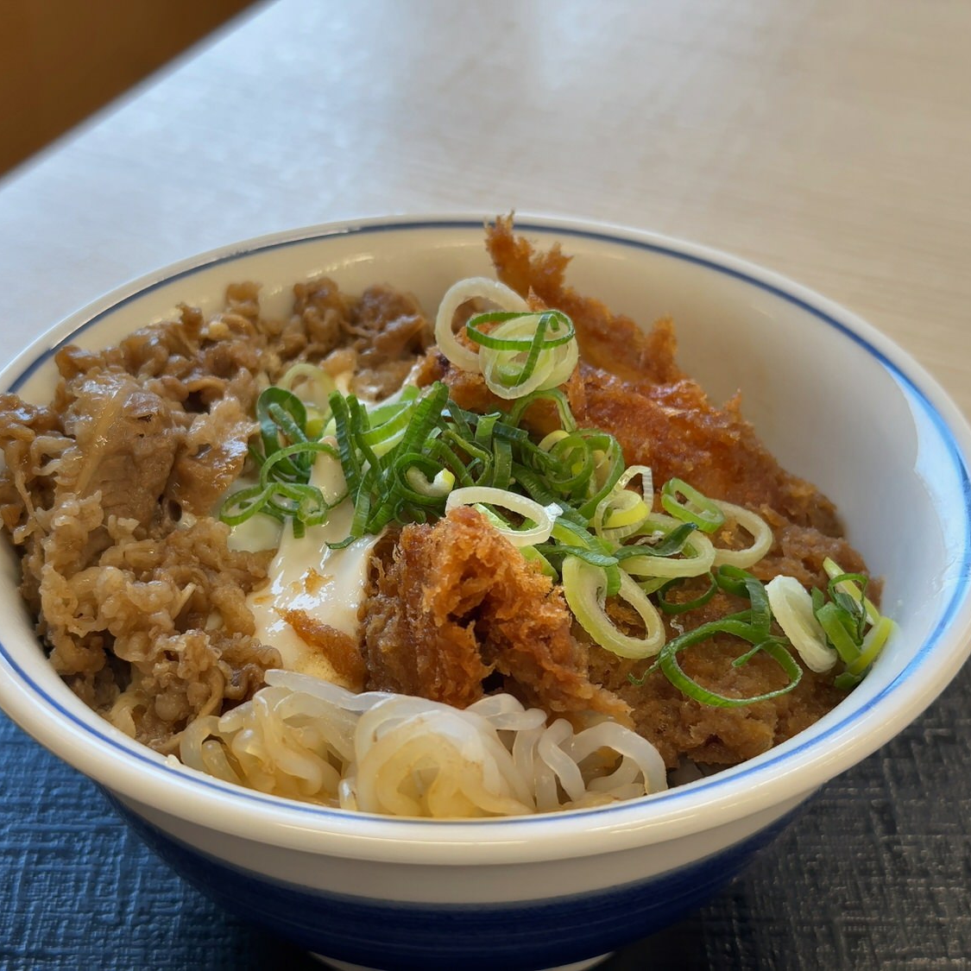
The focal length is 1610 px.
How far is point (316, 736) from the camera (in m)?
0.239
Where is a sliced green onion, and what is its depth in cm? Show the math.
Location: (728, 699)
Endpoints: (662, 673), (803, 672)
Span in pixels = sqrt((803 - 662)**2 + (673 - 672)**2) = 141 px
Physical span ~ 2.2 cm
Depth = focal length * physical span / span in pixels = 1610 * 2.2 / 141 = 25.1 cm
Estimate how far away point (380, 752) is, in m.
0.225
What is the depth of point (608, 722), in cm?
24.1
